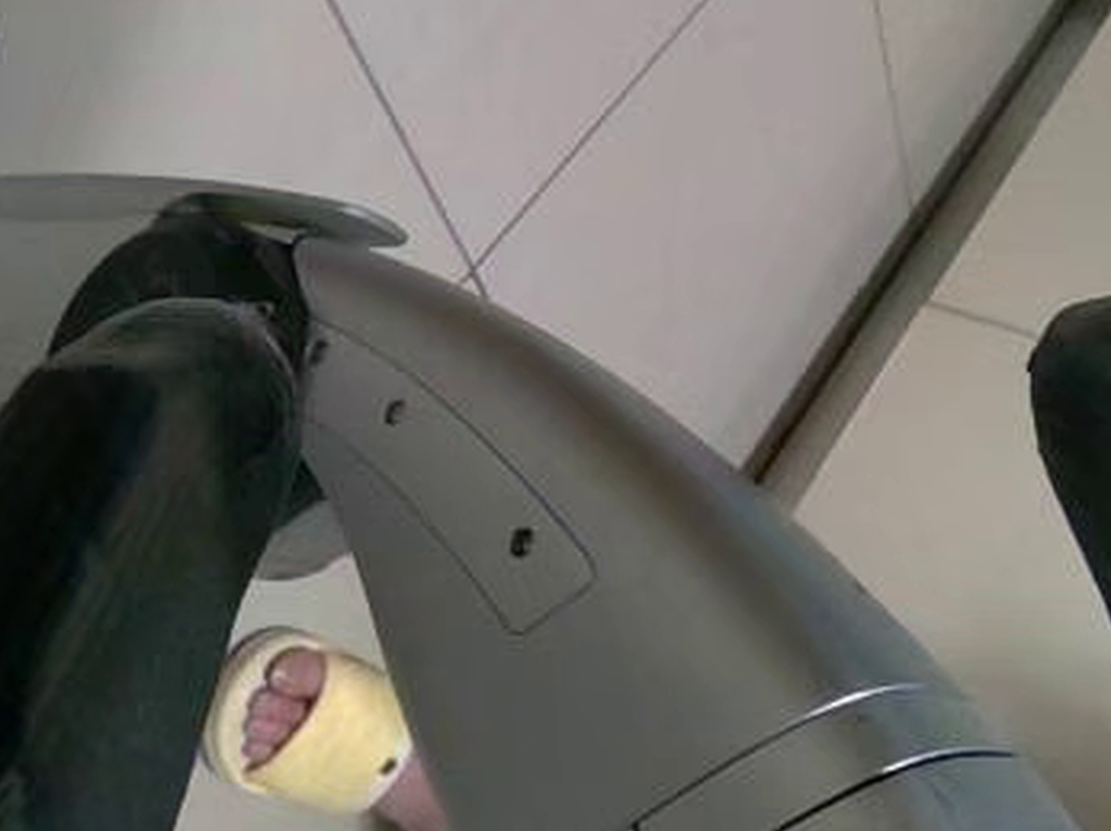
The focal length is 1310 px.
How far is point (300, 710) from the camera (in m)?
0.746
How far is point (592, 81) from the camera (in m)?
0.897
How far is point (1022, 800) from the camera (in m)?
0.171
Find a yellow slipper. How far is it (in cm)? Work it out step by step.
Position in the image: (345, 755)
Endpoints: (286, 801), (337, 648)
Size in pixels = sqrt((337 - 286)**2 + (801 - 648)**2) = 161 px
Physical size ~ 9.1 cm
Depth = focal length * physical size / size in pixels = 1310 * 9.1 / 161 = 74.0 cm
